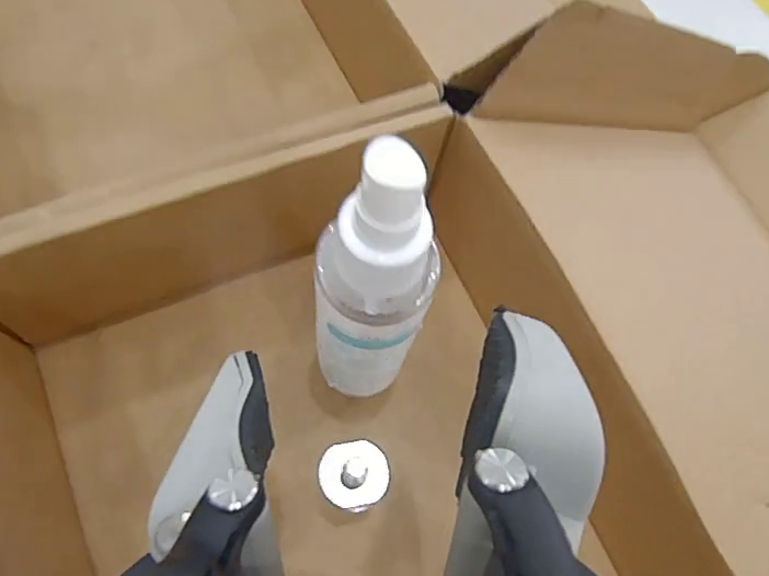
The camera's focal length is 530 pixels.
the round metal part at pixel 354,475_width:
3.1 cm
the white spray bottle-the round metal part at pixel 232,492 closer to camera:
the round metal part
